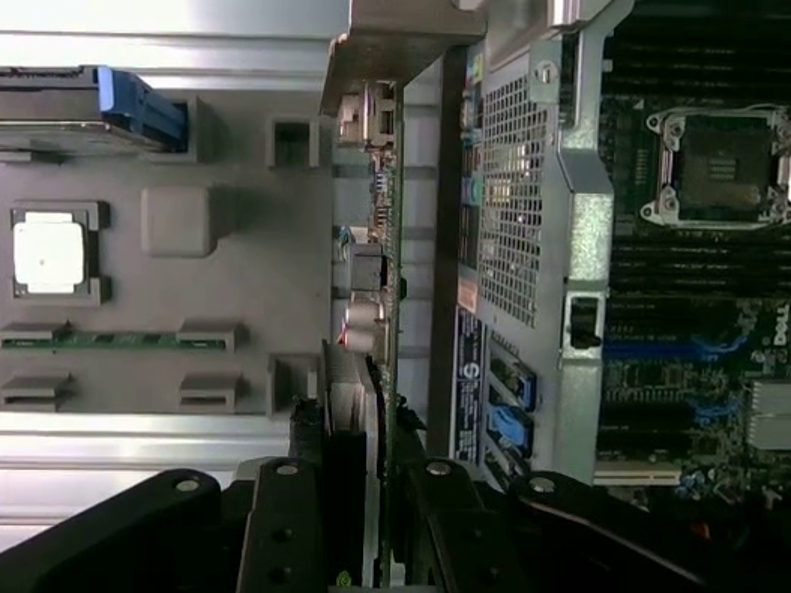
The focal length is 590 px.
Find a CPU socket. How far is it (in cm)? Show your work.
Location: (724, 158)
Endpoints: (658, 167), (788, 167)
Span in the image = 788 − 658 = 130 px
Physical span ≈ 8.2 cm
Distance from the camera = focal length × physical span / span in the image = 590 × 8.2 / 130 = 37.2 cm
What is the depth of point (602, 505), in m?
0.10
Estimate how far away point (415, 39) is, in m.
0.11
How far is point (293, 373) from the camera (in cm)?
37.0
